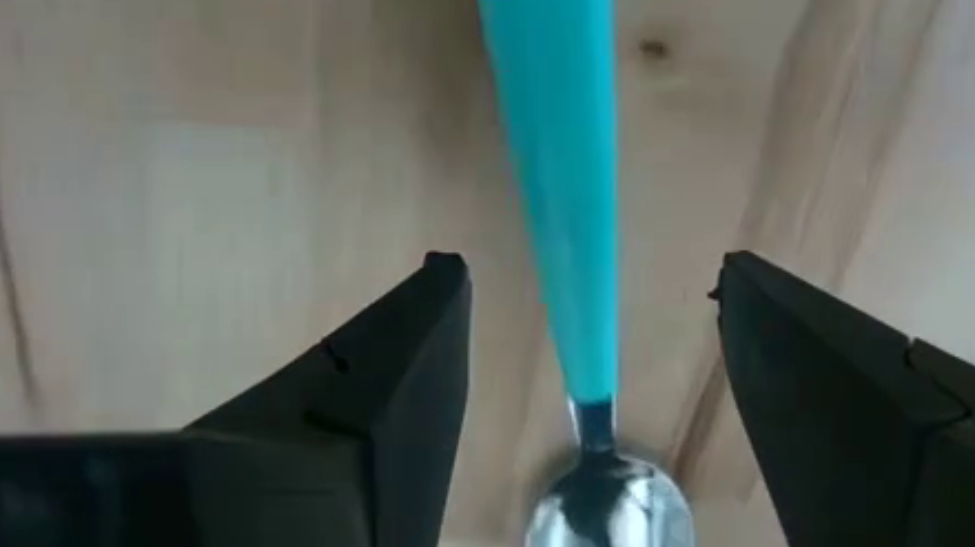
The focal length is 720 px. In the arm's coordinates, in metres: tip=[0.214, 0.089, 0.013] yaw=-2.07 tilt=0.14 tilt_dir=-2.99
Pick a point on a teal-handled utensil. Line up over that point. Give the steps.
Teal-handled utensil: pixel (608, 523)
Spot straight below the gripper: (604, 250)
Error right in the picture: about 0.006 m
Error up in the picture: about -0.084 m
Picture right, in the arm's axes = (cos(yaw), sin(yaw)) = (cos(-2.07), sin(-2.07)) = (-0.479, -0.878)
Picture up, in the arm's axes = (-sin(yaw), cos(yaw)) = (0.878, -0.479)
Move = error right * picture right + error up * picture up = 0.006 * (-0.479, -0.878) + (-0.084) * (0.878, -0.479) = (-0.077, 0.035) m
New position = tip + move = (0.214, 0.089) + (-0.077, 0.035) = (0.137, 0.124) m
Length of the move = sqrt((-0.077)^2 + 0.035^2) = 0.085 m
Lined up to begin with (within 0.02 m)? 0.085 >= 0.02, so no
